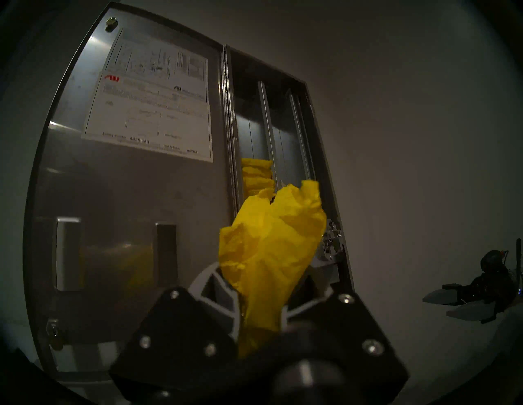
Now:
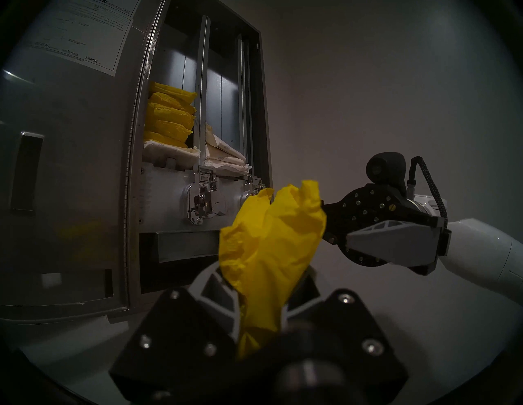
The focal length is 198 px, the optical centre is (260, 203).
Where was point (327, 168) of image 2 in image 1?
[387, 192]
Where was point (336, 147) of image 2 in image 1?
[392, 170]
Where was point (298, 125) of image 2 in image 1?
[351, 154]
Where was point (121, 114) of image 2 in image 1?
[225, 192]
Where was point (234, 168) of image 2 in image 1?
hidden
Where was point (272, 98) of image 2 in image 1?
[324, 137]
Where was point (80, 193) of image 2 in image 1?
[210, 261]
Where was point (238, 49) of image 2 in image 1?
[290, 103]
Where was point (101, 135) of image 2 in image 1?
[215, 213]
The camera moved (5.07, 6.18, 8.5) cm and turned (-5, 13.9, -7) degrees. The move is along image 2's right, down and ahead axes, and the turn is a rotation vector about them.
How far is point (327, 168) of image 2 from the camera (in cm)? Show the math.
Match in image 1: (387, 192)
Lens distortion: too large to triangulate
Depth by eye ~ 66.6 cm
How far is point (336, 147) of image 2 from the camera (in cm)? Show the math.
Match in image 1: (392, 170)
Lens distortion: too large to triangulate
Depth by eye ~ 65.3 cm
